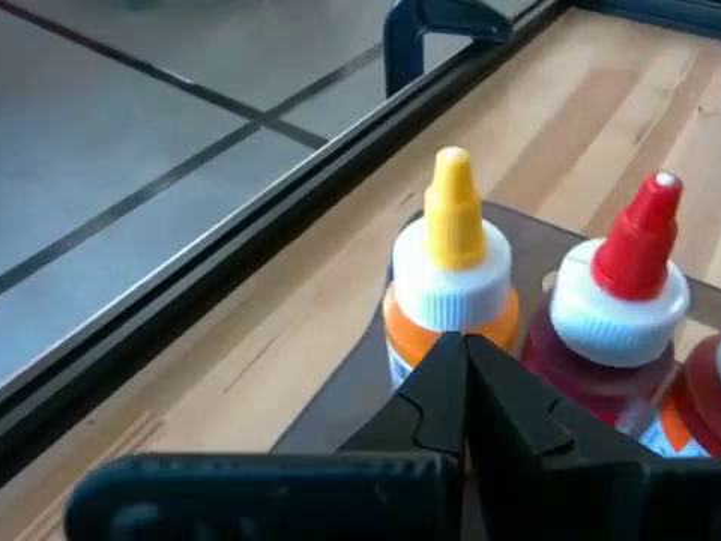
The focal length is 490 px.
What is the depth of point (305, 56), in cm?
224.7
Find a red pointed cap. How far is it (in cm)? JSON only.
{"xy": [630, 271], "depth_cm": 10.6}
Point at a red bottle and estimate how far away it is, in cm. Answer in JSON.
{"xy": [597, 350], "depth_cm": 11.3}
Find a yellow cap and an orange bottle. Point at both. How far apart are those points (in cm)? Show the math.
Yellow cap: pixel (454, 203), depth ~ 10.3 cm
Orange bottle: pixel (449, 293), depth ~ 10.9 cm
Gap across the image ~ 1.9 cm
Depth gap = 10.9 - 10.3 = 0.6 cm
Distance = sqrt(gap across the image**2 + depth gap**2) = sqrt(1.9**2 + 0.6**2) = 2.0 cm
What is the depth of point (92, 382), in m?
0.191
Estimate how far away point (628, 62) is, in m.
0.380
